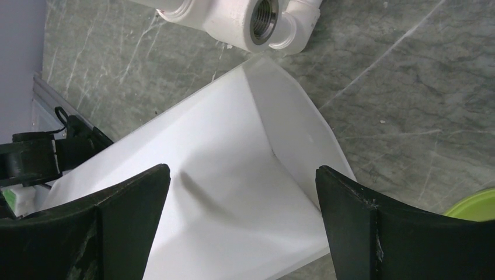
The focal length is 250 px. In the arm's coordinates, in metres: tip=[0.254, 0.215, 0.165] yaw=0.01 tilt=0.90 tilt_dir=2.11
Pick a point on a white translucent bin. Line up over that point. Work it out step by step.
White translucent bin: pixel (243, 141)
Going straight down, the gripper lands at: (249, 167)
Gap right in the image: about -0.003 m
Gap up in the image: about 0.016 m
Image right, in the arm's axes = (cos(yaw), sin(yaw)) = (cos(0.01), sin(0.01)) = (1.000, 0.010)
Image up, in the arm's axes = (-sin(yaw), cos(yaw)) = (-0.010, 1.000)
Move = gap right * image right + gap up * image up = -0.003 * (1.000, 0.010) + 0.016 * (-0.010, 1.000) = (-0.003, 0.016) m
Target = tip + move = (0.254, 0.215) + (-0.003, 0.016) = (0.251, 0.231) m
Distance to move = sqrt((-0.003)^2 + 0.016^2) = 0.016 m
Already lined up (within 0.02 m)? 0.016 < 0.02, so yes
